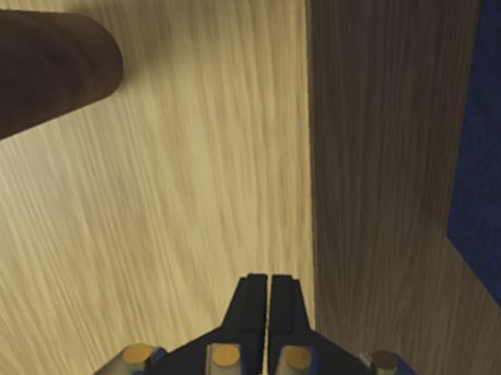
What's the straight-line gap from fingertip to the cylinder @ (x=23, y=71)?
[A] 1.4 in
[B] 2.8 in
B
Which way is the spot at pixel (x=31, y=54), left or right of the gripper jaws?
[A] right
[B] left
B
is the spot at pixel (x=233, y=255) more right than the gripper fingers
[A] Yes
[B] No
B
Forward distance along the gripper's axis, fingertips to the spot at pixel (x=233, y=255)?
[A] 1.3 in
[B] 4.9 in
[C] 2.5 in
C
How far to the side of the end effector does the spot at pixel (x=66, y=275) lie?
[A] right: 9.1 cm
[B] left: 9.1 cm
B
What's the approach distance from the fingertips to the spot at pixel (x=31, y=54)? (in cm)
1.7 cm
